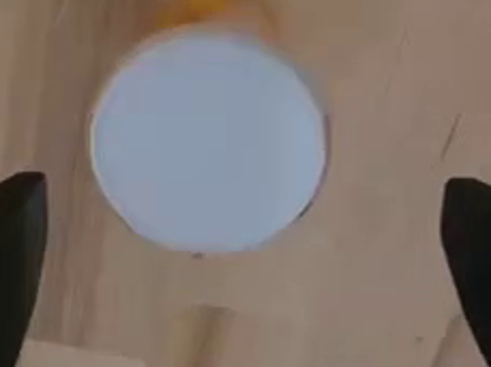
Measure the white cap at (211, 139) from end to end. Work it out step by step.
True span ≈ 4.7 cm
Edge pixels: (91, 139), (324, 139)
Span in the image = 324 − 91 = 233 px
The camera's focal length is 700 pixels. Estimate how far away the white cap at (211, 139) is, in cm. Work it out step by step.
Distance from the camera = focal length × true span / span in the image = 700 × 4.7 / 233 = 14.1 cm
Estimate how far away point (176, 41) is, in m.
0.134
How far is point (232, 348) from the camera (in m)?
0.235
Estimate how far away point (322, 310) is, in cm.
22.8
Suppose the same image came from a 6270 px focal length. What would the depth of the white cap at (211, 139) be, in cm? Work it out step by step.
Distance from the camera = focal length × true span / span in the image = 6270 × 4.7 / 233 = 126.5 cm
